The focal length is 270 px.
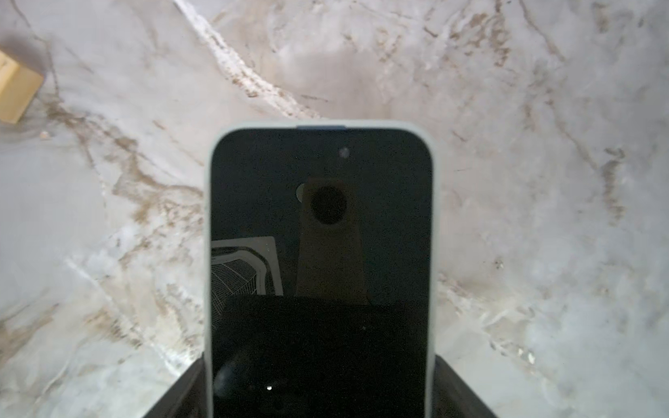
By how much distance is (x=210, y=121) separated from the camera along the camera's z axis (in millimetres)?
147

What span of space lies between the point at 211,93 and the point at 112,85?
57 millimetres

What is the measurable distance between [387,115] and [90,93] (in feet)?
0.547

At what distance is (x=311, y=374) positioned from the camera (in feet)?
0.275

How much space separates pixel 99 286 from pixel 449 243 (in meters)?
0.190

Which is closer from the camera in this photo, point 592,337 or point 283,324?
point 283,324

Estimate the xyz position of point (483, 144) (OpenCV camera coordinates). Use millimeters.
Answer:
(77, -31, 148)

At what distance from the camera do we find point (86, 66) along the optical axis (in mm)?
148

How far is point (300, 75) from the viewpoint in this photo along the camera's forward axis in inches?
5.87

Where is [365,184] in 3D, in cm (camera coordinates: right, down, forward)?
(0.9, -0.7, 8.5)

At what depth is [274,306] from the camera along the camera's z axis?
84 millimetres

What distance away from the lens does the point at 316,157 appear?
8.4 cm

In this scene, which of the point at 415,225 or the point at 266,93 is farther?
the point at 266,93

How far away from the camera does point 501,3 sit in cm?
15.3

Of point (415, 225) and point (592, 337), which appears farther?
point (592, 337)

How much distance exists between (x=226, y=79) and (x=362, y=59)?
0.246 feet

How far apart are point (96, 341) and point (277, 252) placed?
136 mm

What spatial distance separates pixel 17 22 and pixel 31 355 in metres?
0.178

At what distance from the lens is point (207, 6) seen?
151 millimetres

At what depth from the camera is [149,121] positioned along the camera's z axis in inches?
5.77

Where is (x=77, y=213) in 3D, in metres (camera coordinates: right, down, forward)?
(-0.144, 0.002, 0.143)
